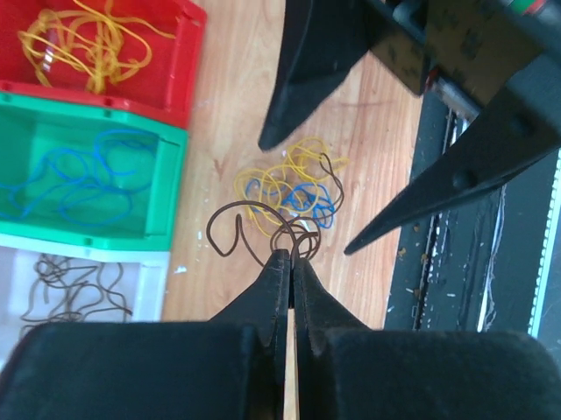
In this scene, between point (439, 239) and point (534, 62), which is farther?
point (439, 239)

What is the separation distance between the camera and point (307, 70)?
6.97 inches

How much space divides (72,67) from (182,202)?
18.3 cm

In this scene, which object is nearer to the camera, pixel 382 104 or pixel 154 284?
pixel 154 284

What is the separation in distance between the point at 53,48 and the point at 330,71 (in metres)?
0.35

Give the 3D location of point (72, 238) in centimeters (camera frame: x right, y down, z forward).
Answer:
(-17.9, 2.5, 33.0)

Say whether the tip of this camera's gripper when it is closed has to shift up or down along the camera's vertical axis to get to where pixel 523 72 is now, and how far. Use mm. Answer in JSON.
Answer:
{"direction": "up", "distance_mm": 55}

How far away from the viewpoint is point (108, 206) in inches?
16.03

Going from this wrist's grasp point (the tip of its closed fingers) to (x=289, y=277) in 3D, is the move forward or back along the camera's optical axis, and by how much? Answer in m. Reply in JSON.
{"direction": "back", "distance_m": 0.034}

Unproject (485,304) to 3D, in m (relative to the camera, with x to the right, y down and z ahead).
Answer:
(0.221, 0.103, 0.399)

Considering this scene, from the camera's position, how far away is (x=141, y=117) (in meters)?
0.34

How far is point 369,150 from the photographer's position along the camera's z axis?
40.4 cm

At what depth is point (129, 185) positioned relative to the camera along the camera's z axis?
40.8 centimetres

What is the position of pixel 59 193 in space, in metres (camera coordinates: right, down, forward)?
(-0.235, -0.017, 0.408)

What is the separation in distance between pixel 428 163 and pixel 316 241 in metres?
0.15

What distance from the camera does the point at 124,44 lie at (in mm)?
406

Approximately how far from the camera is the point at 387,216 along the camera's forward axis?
0.16 meters

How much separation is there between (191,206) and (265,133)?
0.23 m

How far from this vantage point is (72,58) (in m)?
0.40

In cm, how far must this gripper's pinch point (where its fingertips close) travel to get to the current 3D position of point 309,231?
25.8

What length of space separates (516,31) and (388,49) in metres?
0.09

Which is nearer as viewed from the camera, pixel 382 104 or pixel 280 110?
pixel 280 110

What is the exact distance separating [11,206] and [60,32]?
0.19 meters

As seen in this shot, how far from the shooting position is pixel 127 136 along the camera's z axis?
1.329 feet

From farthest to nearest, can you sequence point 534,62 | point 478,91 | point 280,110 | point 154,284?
point 154,284 → point 280,110 → point 478,91 → point 534,62

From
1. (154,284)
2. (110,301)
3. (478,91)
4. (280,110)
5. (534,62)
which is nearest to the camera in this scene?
(534,62)

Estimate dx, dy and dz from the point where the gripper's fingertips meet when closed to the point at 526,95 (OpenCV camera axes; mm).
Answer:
(57, -49, -57)
